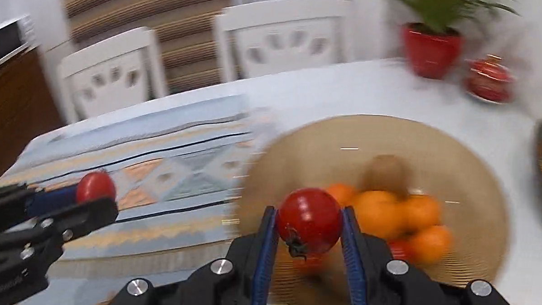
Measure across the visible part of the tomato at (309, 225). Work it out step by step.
Real span ≈ 2.7 cm
Endpoints: (303, 188), (314, 253)
Apparent span = √((314 − 303)² + (253 − 188)²) = 66 px
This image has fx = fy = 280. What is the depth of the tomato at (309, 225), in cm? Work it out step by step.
Distance from the camera = focal length × real span ÷ apparent span = 280 × 2.7 ÷ 66 = 11.5 cm
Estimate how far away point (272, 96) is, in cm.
56.6
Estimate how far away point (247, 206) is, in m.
0.267
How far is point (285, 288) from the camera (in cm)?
22.2
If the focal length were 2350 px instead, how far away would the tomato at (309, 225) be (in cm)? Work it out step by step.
Distance from the camera = focal length × real span ÷ apparent span = 2350 × 2.7 ÷ 66 = 96.1 cm
